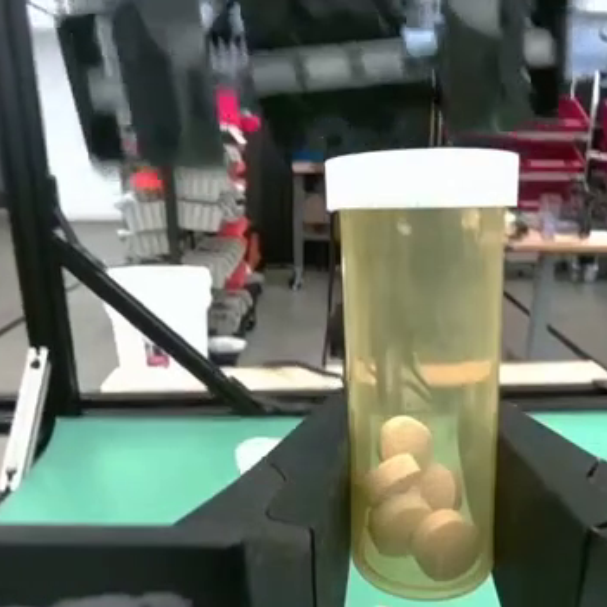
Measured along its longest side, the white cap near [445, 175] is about twenty-five millimetres.
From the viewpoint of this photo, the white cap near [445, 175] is sixty-eight millimetres away.
